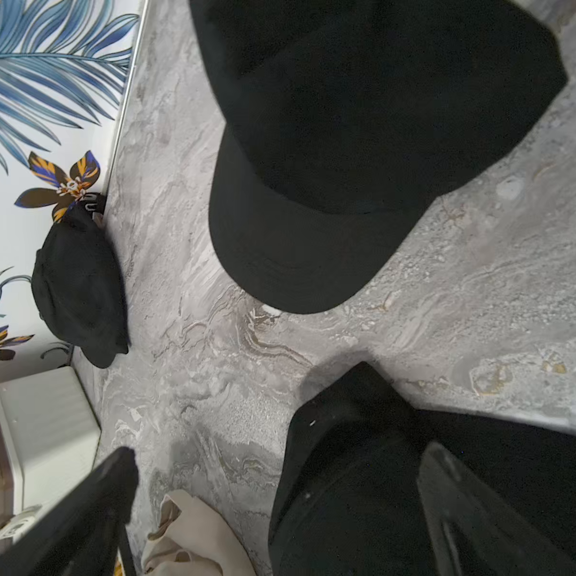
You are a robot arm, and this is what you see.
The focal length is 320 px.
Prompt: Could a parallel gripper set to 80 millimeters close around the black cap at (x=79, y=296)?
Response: Nope

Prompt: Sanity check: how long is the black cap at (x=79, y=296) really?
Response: 224 millimeters

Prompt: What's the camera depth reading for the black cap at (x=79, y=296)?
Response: 428 millimeters

